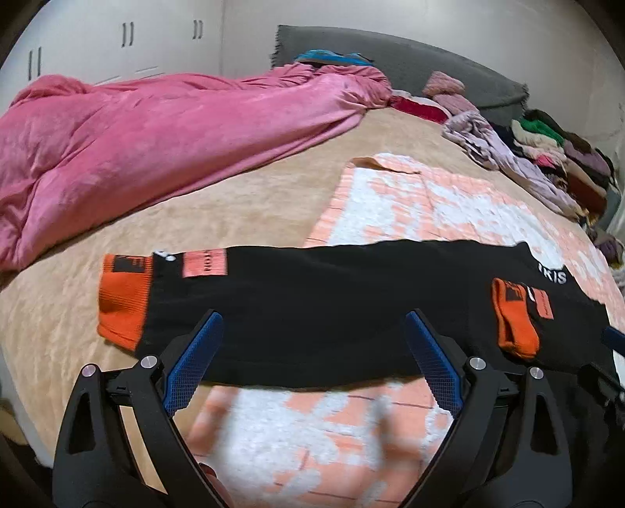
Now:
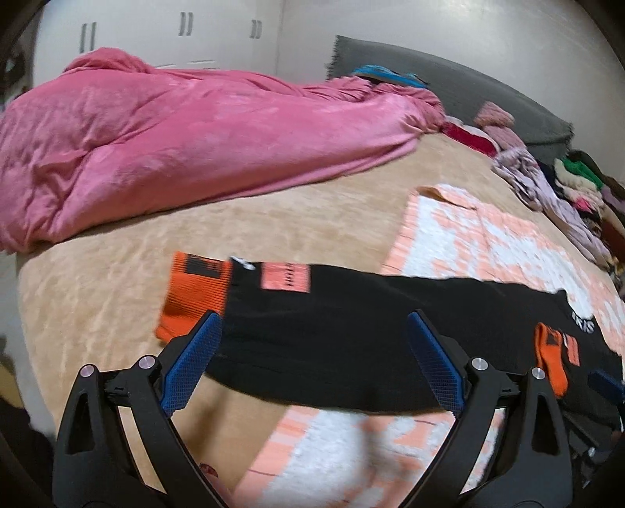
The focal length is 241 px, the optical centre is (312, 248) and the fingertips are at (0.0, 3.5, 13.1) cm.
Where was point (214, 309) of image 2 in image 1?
[141, 301]
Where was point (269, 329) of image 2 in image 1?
[189, 313]
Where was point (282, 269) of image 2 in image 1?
[201, 256]
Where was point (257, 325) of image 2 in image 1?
[178, 311]
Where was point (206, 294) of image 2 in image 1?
[132, 289]
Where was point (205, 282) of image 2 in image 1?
[131, 278]
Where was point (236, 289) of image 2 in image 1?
[160, 280]
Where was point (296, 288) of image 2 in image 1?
[215, 272]
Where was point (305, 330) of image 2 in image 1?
[223, 310]
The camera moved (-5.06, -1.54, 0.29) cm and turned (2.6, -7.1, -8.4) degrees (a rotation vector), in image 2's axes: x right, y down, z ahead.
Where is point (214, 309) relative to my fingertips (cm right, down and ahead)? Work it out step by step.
Same point in image 1: (141, 301)
Lens distortion: too large to triangulate
Depth by eye ≈ 16.9 cm
Right of the camera ≈ -7.4 cm
Down from the camera ≈ 4.6 cm
Offset = (right, down, depth) - fingertips = (-7.4, 4.6, 16.9) - (0.0, 3.5, 13.1) = (-7.4, 1.1, 3.8) cm
Between the fingers? no
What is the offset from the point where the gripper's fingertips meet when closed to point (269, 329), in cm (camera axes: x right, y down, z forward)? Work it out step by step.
Same point in image 1: (189, 313)
Lens distortion: too large to triangulate
Depth by eye ≈ 17.3 cm
Right of the camera ≈ -3.2 cm
Down from the camera ≈ 6.1 cm
Offset = (right, down, depth) - fingertips = (-3.2, 6.1, 17.3) - (0.0, 3.5, 13.1) = (-3.2, 2.6, 4.2) cm
Between the fingers? no
